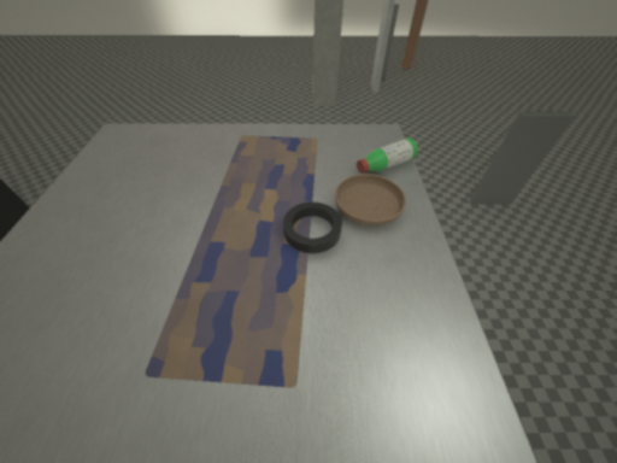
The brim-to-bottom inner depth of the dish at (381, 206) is 1.8 cm.
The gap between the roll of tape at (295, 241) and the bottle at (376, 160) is 13.7 cm.
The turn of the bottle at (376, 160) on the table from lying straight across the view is 30 deg.
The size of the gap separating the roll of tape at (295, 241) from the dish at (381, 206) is 1.3 cm.
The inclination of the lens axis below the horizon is 49 deg.
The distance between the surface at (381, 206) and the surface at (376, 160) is 11.4 cm.
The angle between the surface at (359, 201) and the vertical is 90 deg.
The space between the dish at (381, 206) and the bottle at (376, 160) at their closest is 1.0 cm.
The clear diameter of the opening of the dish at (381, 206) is 13.3 cm.
